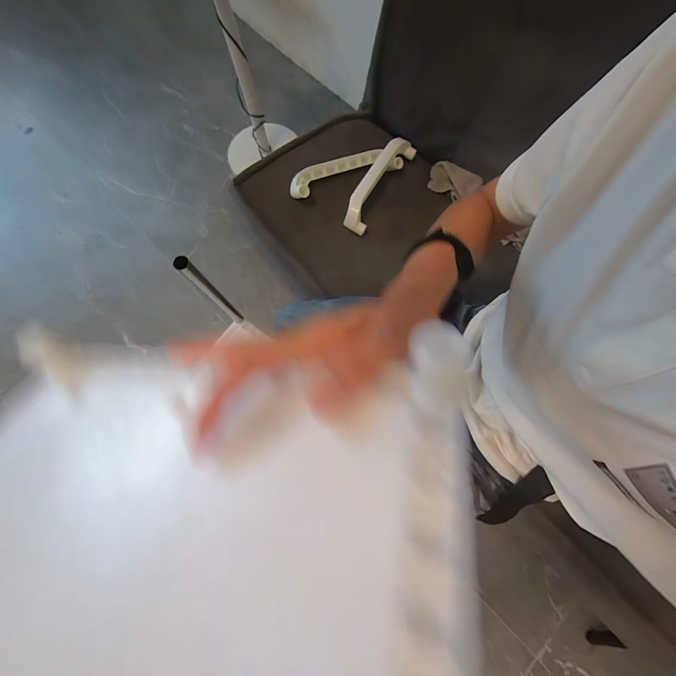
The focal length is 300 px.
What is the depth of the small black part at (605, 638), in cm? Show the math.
Opposite edges: (586, 639), (624, 644)
Physical size ≈ 9.9 cm
Size in the image = √((624 − 586)² + (644 − 639)²) = 38 px
Depth = focal length × physical size / size in the image = 300 × 9.9 / 38 = 78.2 cm
